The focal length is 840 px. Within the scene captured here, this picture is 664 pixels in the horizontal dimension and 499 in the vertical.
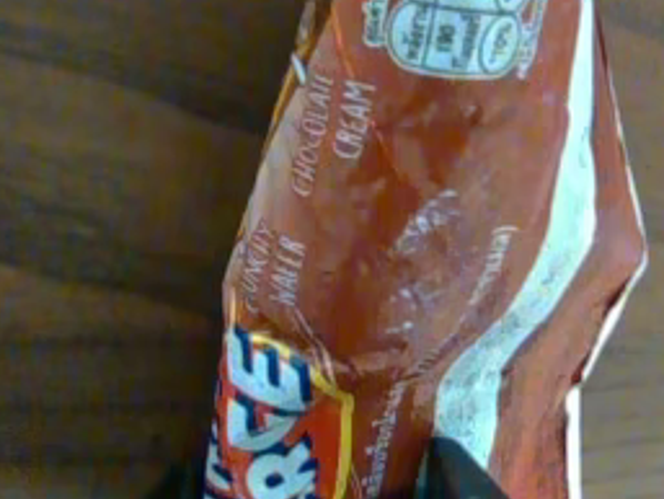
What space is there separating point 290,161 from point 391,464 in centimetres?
3.1

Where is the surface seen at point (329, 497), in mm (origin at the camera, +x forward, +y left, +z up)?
(78, 0, -23)

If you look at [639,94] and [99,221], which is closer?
[99,221]

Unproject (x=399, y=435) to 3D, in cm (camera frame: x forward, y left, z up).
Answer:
(8.1, -0.6, -1.8)

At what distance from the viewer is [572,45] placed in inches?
3.19

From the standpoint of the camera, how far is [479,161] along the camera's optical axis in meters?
0.076

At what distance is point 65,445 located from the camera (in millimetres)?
88

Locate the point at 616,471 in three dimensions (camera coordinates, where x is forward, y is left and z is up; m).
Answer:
(0.138, -0.045, -0.035)

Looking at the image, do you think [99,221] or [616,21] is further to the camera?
[616,21]

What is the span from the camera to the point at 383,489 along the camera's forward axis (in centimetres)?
8.2

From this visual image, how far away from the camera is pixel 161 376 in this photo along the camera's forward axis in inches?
3.65

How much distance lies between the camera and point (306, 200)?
74 mm

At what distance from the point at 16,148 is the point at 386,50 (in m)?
0.037

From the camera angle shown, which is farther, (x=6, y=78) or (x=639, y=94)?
(x=639, y=94)

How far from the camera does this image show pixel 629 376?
135 mm

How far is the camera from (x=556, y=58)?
7.9 centimetres

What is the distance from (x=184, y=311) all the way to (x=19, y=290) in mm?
18

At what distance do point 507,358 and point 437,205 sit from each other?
0.026 meters

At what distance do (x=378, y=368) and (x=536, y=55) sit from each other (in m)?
0.032

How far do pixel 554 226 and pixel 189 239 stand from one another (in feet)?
0.125

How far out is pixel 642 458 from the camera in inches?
5.55
